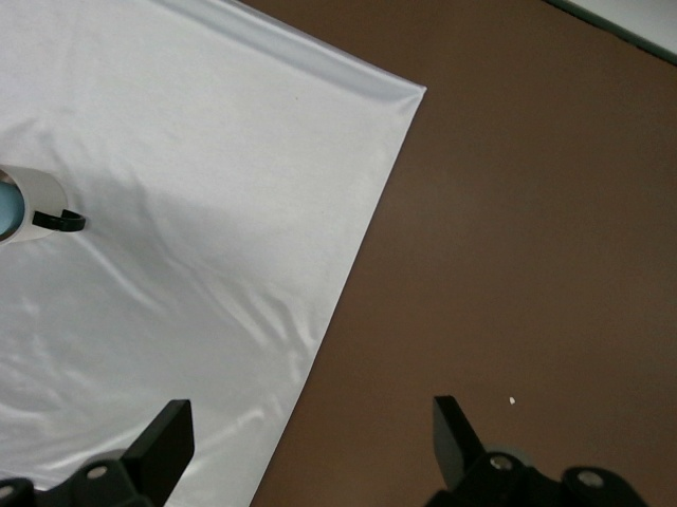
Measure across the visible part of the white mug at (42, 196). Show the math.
Actual size ≈ 8.1 cm
Opposite edges: (42, 171), (42, 237)
Size in the image = 237 - 171 = 66 px
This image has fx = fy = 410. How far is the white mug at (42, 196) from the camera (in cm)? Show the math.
Depth = focal length * actual size / size in the image = 410 * 8.1 / 66 = 50.3 cm
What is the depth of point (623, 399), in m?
0.623
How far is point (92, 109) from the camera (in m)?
0.508
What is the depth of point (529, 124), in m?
0.559
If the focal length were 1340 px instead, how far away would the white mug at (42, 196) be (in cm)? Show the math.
Depth = focal length * actual size / size in the image = 1340 * 8.1 / 66 = 164.5 cm
